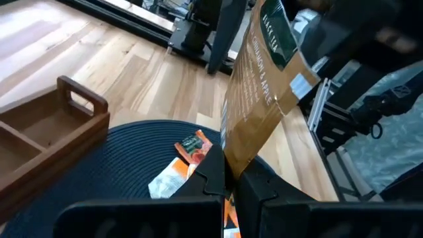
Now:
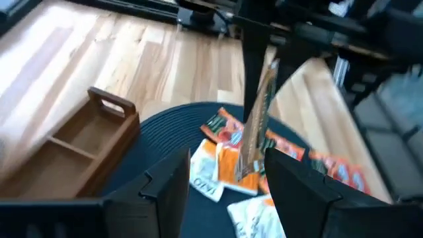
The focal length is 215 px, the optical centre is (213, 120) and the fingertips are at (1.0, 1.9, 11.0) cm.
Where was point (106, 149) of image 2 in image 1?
[60, 143]
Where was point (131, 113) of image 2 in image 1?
[102, 112]
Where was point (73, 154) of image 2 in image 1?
[16, 142]
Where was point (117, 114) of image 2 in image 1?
[85, 112]
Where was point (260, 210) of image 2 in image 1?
out of view
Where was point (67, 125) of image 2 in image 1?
[19, 109]
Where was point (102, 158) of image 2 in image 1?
[52, 151]
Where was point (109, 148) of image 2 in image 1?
[64, 142]
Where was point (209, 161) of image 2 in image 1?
[179, 181]
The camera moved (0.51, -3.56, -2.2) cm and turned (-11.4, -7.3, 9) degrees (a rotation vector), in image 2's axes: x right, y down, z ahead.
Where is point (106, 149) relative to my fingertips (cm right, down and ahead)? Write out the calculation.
In image 1: (60, 143)
Lens distortion: small
With the camera's turn undone = (60, 143) rotated by (11.4, 7.3, -9) degrees = (101, 120)
Parallax in y = 120 − 149 = -29 px
Pixels from centre = 120 − 120 = 0 px
Depth = (focal length × move down − pixels from centre × move ahead) ÷ parallax = (215 × (-3.56) − 0 × (-2.2)) ÷ (-29) = (-765.4 − 0) ÷ (-29) = -765.4 ÷ (-29) = 26.4 cm
Right of the camera ≈ -13.3 cm
Down from the camera ≈ 3.6 cm
Offset = (right, down, depth) − fingertips = (-13.3, 3.6, 26.4) − (1.0, 1.9, 11.0) = (-14.3, 1.7, 15.4) cm
Between the fingers? no
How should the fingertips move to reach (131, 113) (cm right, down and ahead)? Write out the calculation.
In image 1: (102, 112)
Lens distortion: small
With the camera's turn undone = (102, 112) rotated by (11.4, 7.3, -9) degrees = (130, 85)
Parallax in y = 85 − 113 = -28 px
Pixels from centre = 85 − 120 = -35 px
Depth = (focal length × move down − pixels from centre × move ahead) ÷ parallax = (215 × (-3.56) − (-35) × (-2.2)) ÷ (-28) = (-765.4 − 77) ÷ (-28) = -842.4 ÷ (-28) = 30.1 cm
Right of the camera = (x − centre x) × depth ÷ focal length = (131 − 213) × 30.1 ÷ 215 = -11.5 cm
Down from the camera = (y − centre y) × depth ÷ focal length = (113 − 120) × 30.1 ÷ 215 = -1.0 cm
Offset = (right, down, depth) − fingertips = (-11.5, -1.0, 30.1) − (1.0, 1.9, 11.0) = (-12.5, -2.9, 19.1) cm
Between the fingers? no
